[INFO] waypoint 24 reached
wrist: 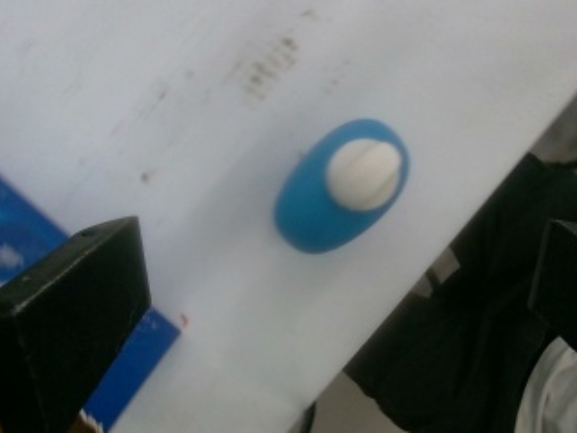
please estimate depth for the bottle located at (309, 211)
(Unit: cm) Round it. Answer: 20 centimeters
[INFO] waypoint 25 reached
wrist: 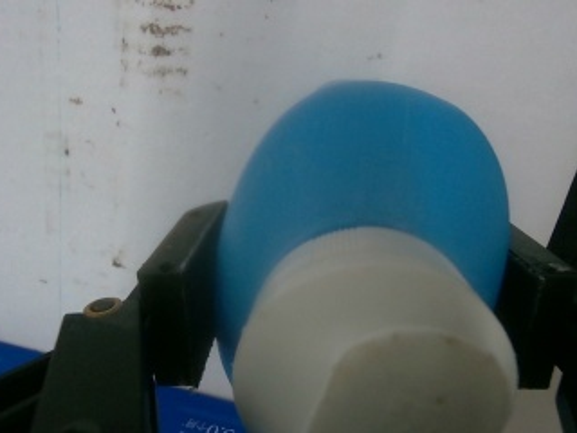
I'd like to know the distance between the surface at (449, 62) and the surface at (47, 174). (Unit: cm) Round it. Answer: 25 centimeters
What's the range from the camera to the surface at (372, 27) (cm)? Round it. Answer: 20 centimeters
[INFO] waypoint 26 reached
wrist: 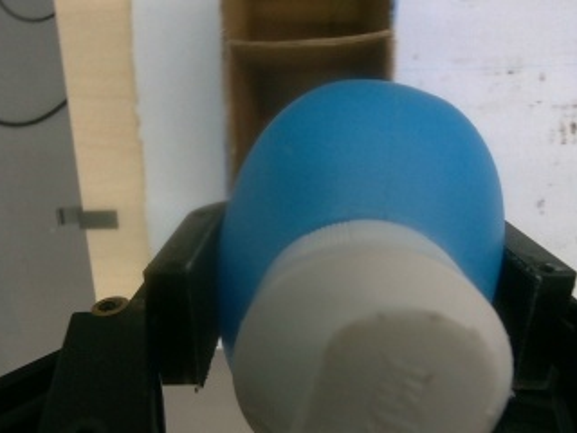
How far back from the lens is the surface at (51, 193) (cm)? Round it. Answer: 109 centimeters
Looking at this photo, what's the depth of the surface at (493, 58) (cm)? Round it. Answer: 37 centimeters
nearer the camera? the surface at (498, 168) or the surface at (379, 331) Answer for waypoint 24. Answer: The surface at (498, 168)
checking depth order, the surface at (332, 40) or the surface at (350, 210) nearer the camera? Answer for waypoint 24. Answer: The surface at (350, 210)
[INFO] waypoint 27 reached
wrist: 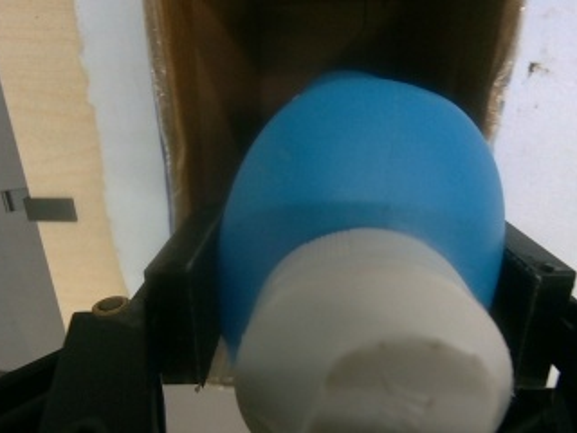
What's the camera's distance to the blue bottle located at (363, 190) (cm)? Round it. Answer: 7 centimeters
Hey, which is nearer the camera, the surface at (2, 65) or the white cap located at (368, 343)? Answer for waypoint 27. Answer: The white cap located at (368, 343)
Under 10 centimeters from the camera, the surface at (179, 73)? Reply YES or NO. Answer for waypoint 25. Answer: NO
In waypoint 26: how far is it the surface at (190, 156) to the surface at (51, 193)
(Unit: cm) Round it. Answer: 87 centimeters
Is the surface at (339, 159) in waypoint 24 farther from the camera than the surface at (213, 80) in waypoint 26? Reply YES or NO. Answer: NO
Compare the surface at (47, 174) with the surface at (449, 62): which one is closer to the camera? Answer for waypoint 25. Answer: The surface at (449, 62)
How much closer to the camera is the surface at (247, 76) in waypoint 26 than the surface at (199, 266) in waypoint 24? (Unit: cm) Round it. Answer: 7 centimeters
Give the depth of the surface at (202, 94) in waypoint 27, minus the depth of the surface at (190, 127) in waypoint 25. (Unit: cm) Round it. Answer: -8 centimeters
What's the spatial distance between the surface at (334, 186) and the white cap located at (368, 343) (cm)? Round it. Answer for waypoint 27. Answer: 3 centimeters
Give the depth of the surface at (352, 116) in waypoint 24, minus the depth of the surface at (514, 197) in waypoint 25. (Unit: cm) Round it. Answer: 15 centimeters
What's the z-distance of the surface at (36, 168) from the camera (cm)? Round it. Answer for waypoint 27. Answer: 33 centimeters
